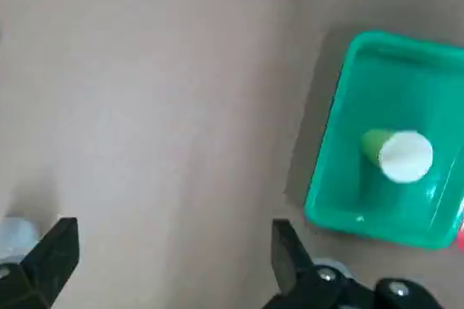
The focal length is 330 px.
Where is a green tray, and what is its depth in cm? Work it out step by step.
Location: (378, 221)
Opposite edges: (377, 239), (419, 40)
Size in the image = √((419 − 377)² + (239 − 40)²) = 203 px
Real size ≈ 33.7 cm
Depth = focal length × real size / size in the image = 330 × 33.7 / 203 = 54.8 cm
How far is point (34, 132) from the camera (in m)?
0.589
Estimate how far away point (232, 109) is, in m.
0.567
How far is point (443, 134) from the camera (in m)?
0.555
